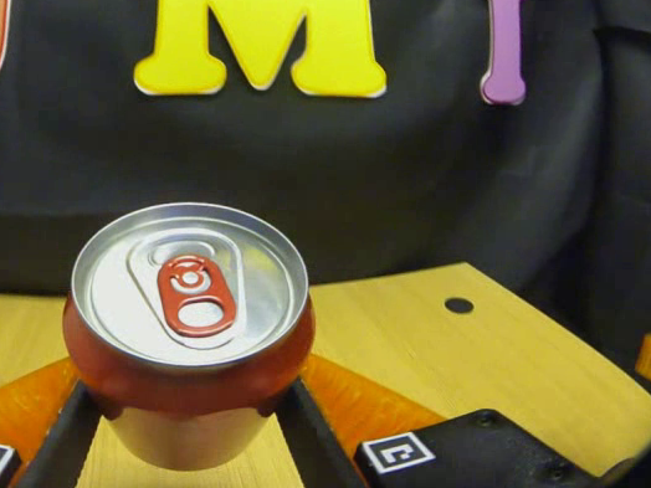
[request] What is the distance between pixel (405,96) and the red pop can at pixel (188,329), measured point to point? In inches, please. No need to be exact.
[reply] 22 inches
[request] what is distance of pixel (267,176) to the camera
In inches, please. No need to be exact.
[reply] 20 inches
[request] I need to know: is pixel (363,412) nearer the camera than the red pop can at pixel (188,329) is? Reply YES or NO.
[reply] NO
[request] How far off is pixel (251,291) from whoever took this picture? In inches, please. No need to be exact.
[reply] 4 inches
[request] Which is at less depth: pixel (475,126) or pixel (405,96)?
[reply] pixel (405,96)
[request] how far between pixel (363,412) and pixel (334,157)
In inches, please. No need to be exact.
[reply] 18 inches
[request] what is distance of pixel (44,337) to the camera
In inches, please. No need to be exact.
[reply] 17 inches
[request] Pixel (475,126) and pixel (44,337): distance? In inches, please. No need to be exact.
[reply] 30 inches
